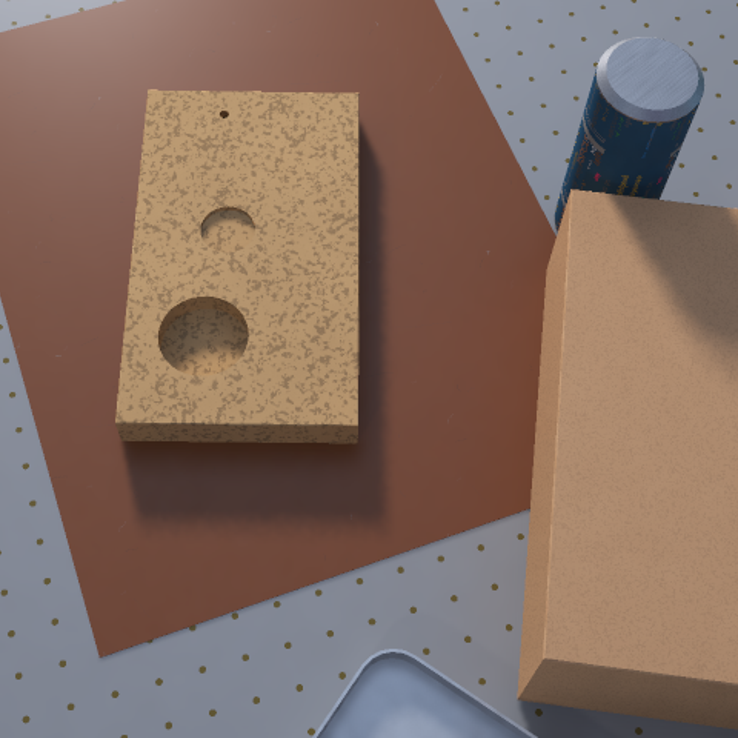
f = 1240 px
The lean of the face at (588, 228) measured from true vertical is 90 deg.
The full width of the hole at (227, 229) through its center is 3.0cm.
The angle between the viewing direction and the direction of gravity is 27 deg.
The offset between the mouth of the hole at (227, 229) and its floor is 0.3cm.
